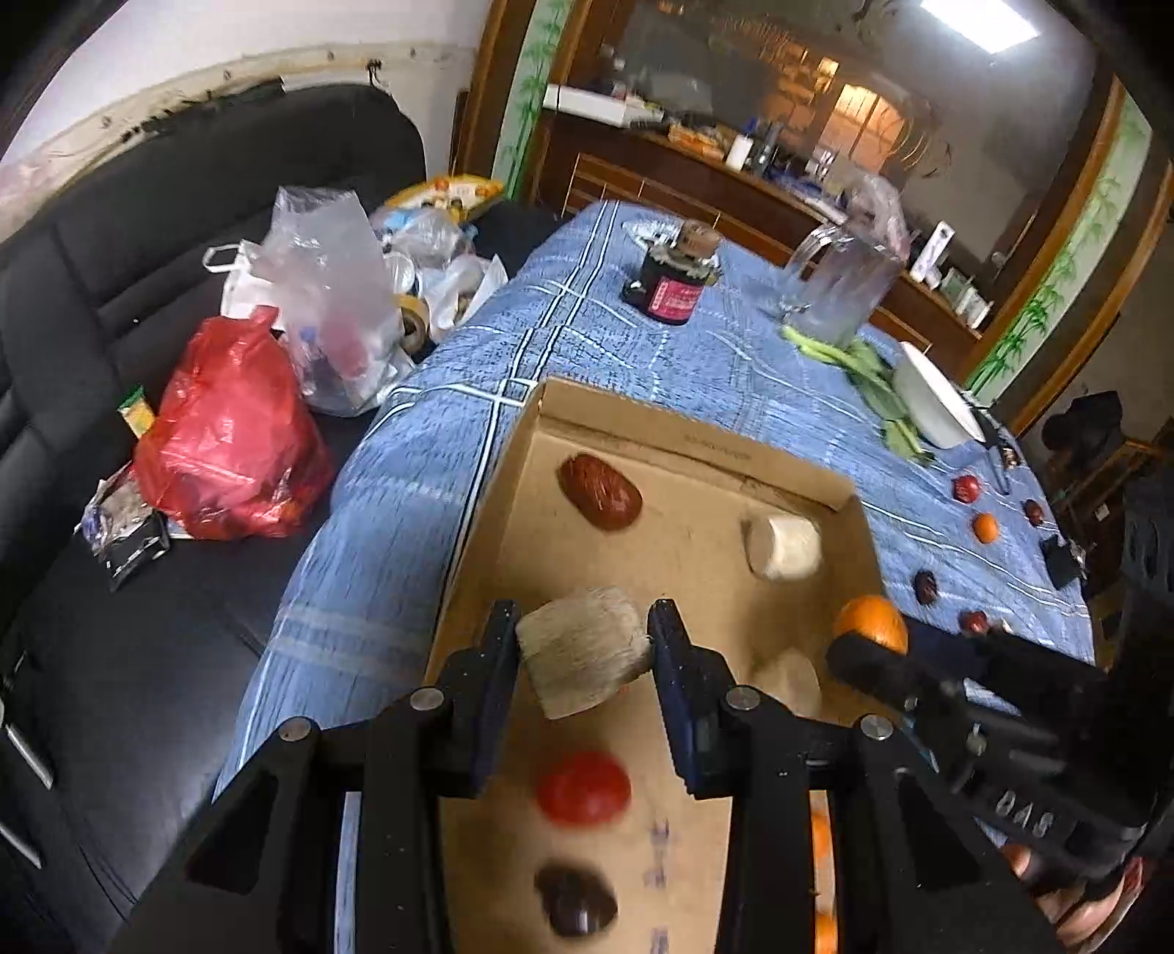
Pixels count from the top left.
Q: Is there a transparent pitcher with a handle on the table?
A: Yes, a transparent pitcher with a handle stands on the table.
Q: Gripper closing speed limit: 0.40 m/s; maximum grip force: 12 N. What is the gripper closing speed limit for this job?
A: 0.40 m/s
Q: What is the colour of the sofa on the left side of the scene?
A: The sofa is black.
Q: Estimate the camera's range to the red date seen at [599, 494].
A: Approx. 8.2 inches
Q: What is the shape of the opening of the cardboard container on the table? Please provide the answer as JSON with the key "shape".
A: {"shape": "rectangular"}
